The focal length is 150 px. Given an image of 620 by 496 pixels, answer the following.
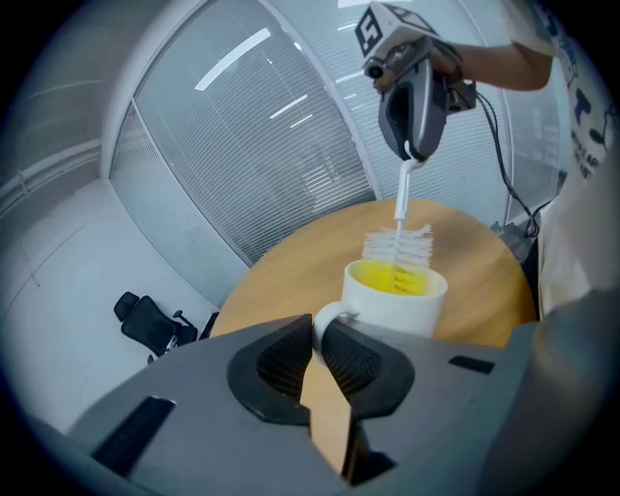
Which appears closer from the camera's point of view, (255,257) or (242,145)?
(242,145)

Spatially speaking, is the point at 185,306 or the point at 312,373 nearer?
the point at 312,373

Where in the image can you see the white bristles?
(399,249)

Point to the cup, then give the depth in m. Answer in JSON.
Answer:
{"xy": [395, 300], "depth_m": 0.063}

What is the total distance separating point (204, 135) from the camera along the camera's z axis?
612 mm

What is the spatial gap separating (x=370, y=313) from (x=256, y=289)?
1.915ft

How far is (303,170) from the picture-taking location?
2.384 ft

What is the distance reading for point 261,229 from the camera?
96.2 centimetres

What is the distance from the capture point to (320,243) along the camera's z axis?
1.974 ft

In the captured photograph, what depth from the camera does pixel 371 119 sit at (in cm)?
53.7

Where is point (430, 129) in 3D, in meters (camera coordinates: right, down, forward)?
(0.101, -0.101, 0.085)

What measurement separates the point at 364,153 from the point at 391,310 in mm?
768

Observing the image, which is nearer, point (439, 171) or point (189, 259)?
point (439, 171)

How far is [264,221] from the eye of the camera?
3.034 feet

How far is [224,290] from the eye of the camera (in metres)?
1.428

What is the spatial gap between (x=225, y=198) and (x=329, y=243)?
76.0cm

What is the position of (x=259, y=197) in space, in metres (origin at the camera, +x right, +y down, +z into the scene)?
(-0.327, -0.296, 0.831)

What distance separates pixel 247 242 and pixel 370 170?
941 millimetres

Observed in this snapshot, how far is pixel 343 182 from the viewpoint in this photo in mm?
745
